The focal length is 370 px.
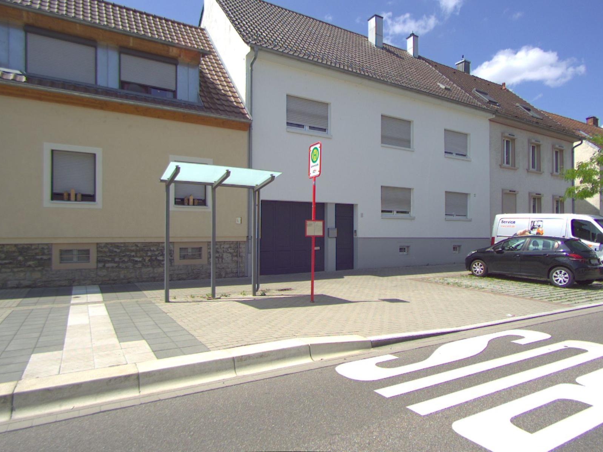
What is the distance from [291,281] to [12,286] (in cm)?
742

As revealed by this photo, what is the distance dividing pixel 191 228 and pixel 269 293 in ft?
11.6

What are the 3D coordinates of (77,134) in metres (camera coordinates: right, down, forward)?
(-5.96, -2.33, 9.73)

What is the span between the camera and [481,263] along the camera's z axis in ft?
43.0

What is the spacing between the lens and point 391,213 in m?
16.1

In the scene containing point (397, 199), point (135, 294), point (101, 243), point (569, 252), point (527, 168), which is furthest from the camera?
point (527, 168)

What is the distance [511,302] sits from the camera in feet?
28.5

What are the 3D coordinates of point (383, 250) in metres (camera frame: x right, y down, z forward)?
(3.38, 1.00, 15.57)

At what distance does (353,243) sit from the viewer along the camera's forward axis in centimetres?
1493

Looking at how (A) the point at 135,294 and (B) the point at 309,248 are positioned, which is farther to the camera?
(B) the point at 309,248

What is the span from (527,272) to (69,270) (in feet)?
44.1

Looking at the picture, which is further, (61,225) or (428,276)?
(428,276)

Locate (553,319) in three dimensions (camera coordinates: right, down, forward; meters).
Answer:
(4.72, 1.70, 7.07)

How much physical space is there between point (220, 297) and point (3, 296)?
17.3 feet

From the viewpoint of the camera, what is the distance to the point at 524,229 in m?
14.7

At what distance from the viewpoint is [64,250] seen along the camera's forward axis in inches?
379

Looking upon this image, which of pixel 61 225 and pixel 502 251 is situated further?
pixel 502 251

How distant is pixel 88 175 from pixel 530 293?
1224 cm

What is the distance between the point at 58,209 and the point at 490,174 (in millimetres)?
19342

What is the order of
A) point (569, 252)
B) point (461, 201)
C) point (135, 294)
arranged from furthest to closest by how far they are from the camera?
point (461, 201), point (569, 252), point (135, 294)

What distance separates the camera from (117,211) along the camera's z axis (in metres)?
10.3

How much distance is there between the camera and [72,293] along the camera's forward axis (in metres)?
9.15

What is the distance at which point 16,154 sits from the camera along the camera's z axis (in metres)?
9.06
